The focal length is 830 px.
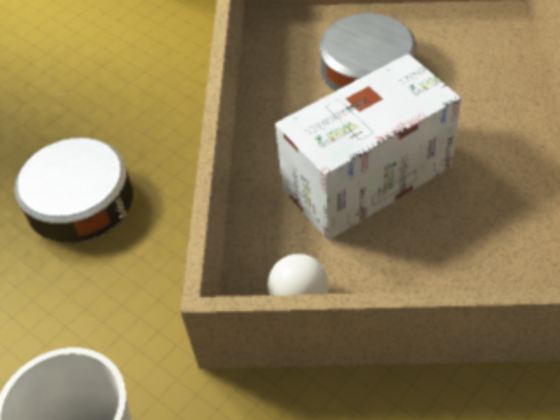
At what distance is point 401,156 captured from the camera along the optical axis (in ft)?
2.011

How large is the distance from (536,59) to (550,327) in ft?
1.015

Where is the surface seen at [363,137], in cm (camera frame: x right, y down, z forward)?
(6.0, -5.2, 59.0)

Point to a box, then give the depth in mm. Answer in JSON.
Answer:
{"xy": [367, 144], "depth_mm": 585}

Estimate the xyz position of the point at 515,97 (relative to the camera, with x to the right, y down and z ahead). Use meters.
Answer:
(0.207, -0.098, 0.712)

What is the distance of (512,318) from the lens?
516 mm

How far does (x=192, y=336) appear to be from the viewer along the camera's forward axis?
541mm

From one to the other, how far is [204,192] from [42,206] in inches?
5.42

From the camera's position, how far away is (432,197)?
2.134 feet

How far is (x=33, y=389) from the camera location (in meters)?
0.496

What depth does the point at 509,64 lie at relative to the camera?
29.08 inches

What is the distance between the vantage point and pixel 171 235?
65.0cm

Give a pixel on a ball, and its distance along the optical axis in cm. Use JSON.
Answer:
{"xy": [298, 277], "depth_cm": 56.4}

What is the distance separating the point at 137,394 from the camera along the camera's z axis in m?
0.569
